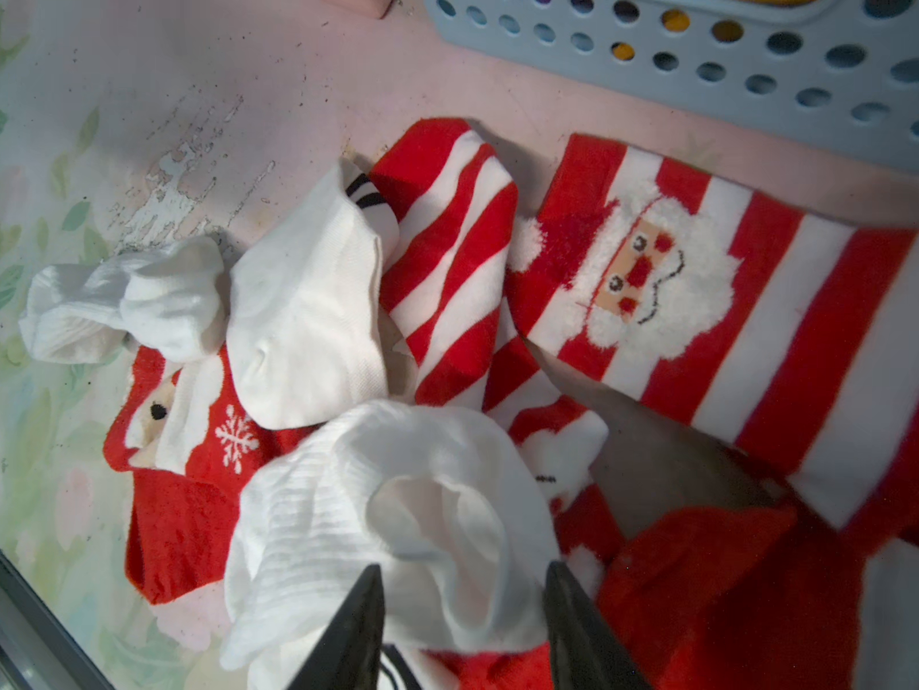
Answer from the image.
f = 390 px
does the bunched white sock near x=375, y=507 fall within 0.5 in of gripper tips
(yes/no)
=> No.
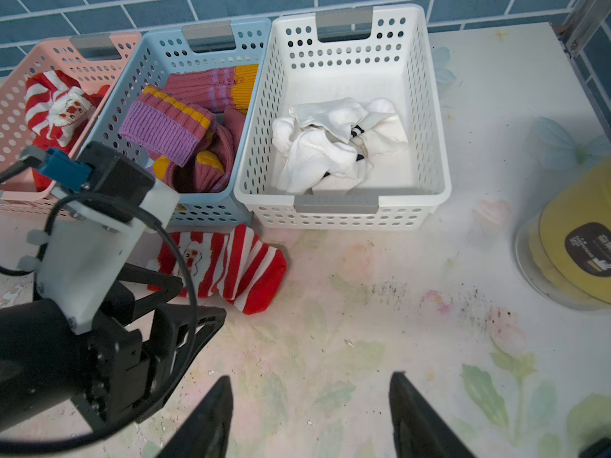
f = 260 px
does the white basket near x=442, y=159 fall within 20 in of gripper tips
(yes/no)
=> Yes.
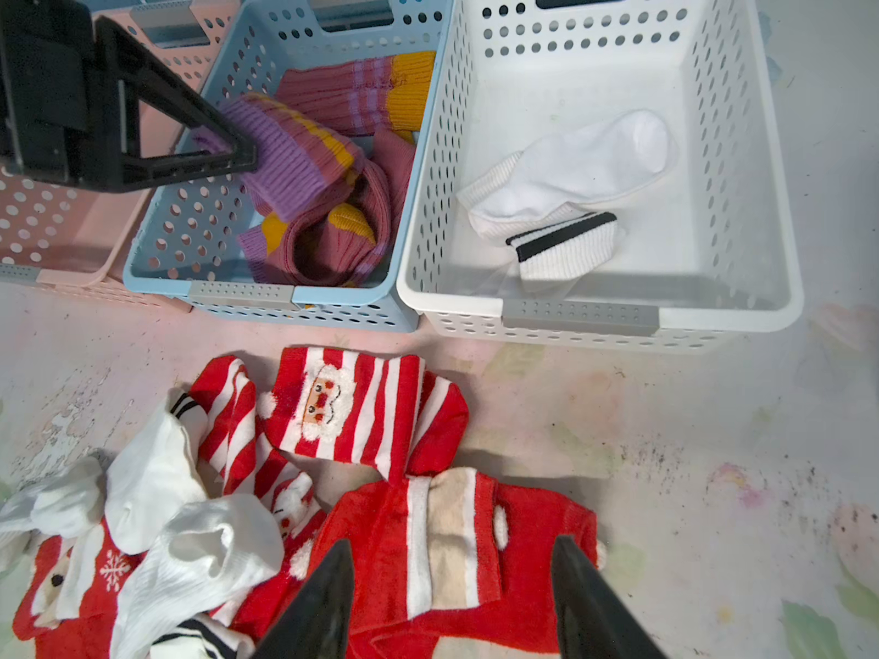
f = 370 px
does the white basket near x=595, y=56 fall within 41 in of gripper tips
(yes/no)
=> Yes.
